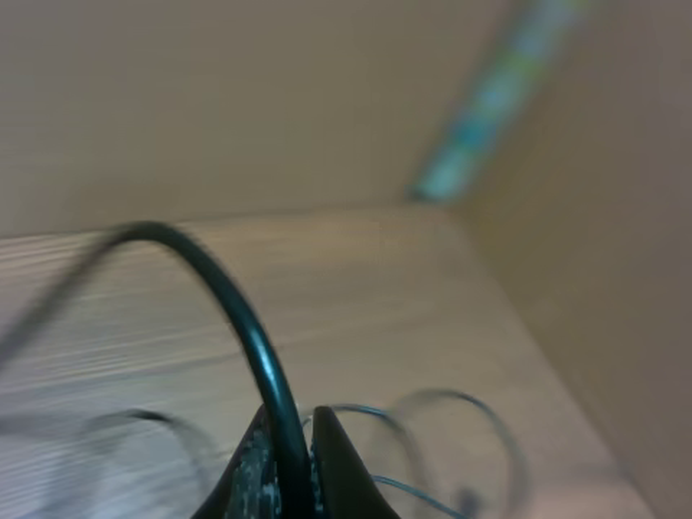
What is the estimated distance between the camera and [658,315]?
466 mm

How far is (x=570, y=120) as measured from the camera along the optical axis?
0.522 m

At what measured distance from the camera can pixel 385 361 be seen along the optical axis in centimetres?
48.5

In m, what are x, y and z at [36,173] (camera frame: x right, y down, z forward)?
(-0.278, -0.077, 0.396)

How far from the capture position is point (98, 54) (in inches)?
13.41

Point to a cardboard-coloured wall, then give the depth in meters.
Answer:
(211,100), 0.412 meters

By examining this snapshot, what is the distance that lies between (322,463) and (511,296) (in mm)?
575

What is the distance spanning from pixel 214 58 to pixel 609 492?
54.4 cm

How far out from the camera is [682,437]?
459 millimetres

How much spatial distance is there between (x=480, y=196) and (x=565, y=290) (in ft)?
0.551

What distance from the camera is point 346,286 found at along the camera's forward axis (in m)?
0.530

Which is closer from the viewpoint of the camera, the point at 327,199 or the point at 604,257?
the point at 604,257

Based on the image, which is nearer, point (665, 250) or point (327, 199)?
point (665, 250)

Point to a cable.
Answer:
(228, 312)

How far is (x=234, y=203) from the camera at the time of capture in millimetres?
531

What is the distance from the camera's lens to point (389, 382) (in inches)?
18.53

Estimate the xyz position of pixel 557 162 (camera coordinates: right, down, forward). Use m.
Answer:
(0.235, -0.109, 0.541)

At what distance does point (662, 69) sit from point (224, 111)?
40.0 cm

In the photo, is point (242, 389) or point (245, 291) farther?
point (245, 291)
